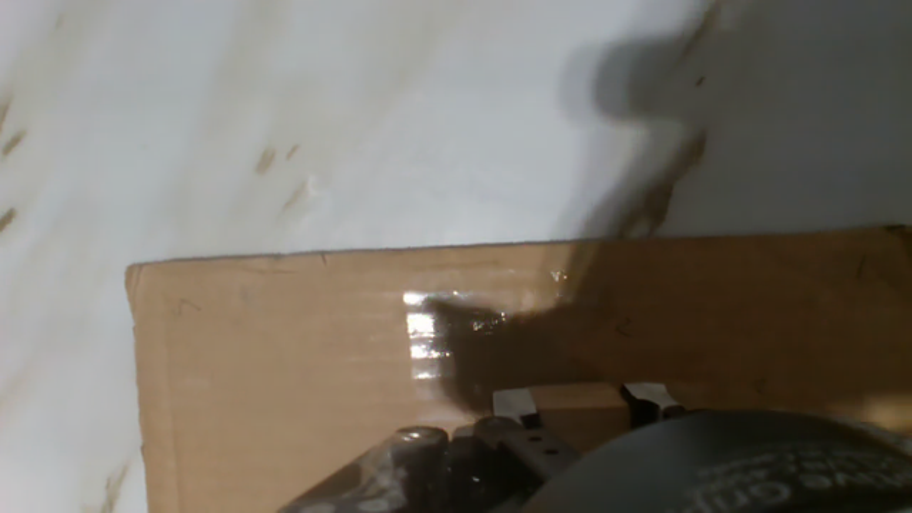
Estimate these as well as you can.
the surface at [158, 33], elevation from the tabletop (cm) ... 0.0
